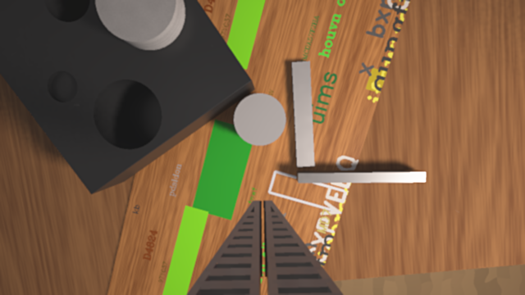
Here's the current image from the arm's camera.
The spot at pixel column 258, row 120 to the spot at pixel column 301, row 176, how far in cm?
6.5
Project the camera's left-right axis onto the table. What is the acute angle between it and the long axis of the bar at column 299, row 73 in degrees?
86
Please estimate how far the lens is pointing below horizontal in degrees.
85
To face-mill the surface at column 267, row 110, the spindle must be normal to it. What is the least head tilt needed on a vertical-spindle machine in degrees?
0
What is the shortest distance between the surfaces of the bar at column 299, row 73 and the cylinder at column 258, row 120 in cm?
1.0
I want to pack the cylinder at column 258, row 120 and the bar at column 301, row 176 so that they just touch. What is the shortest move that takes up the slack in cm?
3.7
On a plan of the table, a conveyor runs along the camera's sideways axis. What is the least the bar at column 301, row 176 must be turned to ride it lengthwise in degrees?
1
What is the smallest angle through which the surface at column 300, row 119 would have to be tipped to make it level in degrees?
0
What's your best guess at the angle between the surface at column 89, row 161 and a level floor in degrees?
0
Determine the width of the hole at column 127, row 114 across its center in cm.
5.3
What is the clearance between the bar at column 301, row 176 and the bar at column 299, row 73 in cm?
0.5
